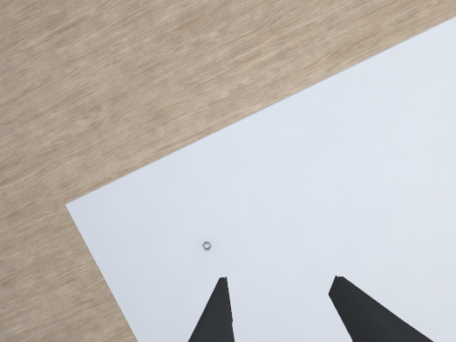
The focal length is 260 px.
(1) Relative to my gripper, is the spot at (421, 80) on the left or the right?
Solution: Right
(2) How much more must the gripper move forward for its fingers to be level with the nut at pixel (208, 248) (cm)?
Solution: Approximately 21.2 cm
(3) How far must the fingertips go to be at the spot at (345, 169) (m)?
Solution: Approximately 0.325 m
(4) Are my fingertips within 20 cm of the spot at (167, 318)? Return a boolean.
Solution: False
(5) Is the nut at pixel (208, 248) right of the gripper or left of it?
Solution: Left
